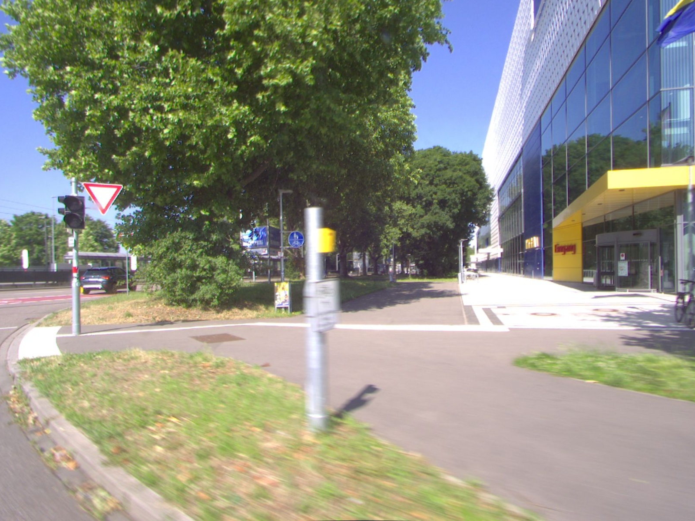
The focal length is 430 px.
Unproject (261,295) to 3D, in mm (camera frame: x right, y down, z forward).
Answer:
(-4002, 1594, 19987)

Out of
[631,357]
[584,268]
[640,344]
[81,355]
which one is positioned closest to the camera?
[631,357]

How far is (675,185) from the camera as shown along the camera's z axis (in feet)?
55.4

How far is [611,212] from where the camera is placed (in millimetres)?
25450

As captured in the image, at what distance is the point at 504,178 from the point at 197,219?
62864 millimetres

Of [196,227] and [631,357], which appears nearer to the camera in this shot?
[631,357]

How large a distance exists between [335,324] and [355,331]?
6860 millimetres

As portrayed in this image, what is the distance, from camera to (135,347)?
7.77 meters

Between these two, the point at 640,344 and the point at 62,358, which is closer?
the point at 62,358

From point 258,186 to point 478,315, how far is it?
1190cm

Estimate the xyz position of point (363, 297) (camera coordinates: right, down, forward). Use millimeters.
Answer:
(977, 2117, 25279)

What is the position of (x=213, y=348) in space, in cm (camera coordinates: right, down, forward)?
(-251, 160, 810)

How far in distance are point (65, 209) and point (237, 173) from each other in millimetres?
6124

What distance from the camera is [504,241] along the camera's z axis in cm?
7198

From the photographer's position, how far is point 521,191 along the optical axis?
51.2 m

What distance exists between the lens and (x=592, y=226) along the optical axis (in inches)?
2133

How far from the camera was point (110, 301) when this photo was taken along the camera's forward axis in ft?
54.0

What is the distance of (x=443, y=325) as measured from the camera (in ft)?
37.7

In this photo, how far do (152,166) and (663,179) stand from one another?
19436 mm

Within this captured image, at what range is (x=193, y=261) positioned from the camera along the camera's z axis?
47.4 ft

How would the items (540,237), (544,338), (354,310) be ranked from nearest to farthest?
(544,338)
(354,310)
(540,237)

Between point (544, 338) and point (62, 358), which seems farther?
point (544, 338)

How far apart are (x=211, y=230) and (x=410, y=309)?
7985mm
